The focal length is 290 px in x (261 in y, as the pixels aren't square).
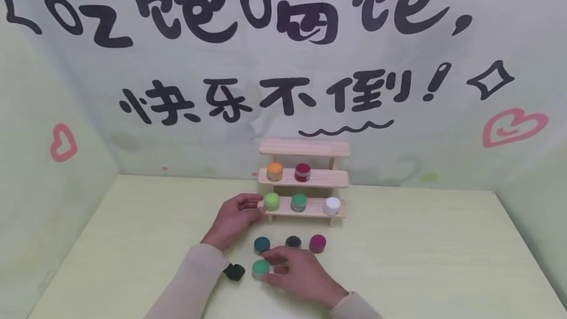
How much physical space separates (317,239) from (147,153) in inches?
18.09

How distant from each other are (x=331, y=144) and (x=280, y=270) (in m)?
0.309

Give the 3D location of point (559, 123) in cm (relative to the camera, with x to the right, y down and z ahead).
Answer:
(54.5, -7.9, 56.6)

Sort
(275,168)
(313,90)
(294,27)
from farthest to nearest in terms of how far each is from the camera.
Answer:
(275,168) → (313,90) → (294,27)

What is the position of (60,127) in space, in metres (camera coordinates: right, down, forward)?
(-0.421, -0.067, 0.563)

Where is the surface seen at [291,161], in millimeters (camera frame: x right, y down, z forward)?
(21, 5, 719)

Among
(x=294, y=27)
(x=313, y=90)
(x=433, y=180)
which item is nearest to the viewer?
(x=294, y=27)

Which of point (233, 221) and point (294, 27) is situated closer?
point (294, 27)

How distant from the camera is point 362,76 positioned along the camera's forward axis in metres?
0.521

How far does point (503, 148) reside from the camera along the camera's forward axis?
0.626 meters

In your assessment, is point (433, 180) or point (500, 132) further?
point (433, 180)

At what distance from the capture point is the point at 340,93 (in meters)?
0.551

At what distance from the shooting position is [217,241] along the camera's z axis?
53.7 cm

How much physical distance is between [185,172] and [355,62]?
1.667 ft

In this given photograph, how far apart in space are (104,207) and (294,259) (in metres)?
0.473

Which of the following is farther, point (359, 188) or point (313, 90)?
point (359, 188)

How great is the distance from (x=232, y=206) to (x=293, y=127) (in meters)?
0.227

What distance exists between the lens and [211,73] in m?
0.540

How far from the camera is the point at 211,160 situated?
0.724 m

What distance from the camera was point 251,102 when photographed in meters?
0.589

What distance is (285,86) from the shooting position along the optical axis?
55.2 centimetres

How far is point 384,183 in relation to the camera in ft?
2.394

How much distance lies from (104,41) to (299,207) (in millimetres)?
478
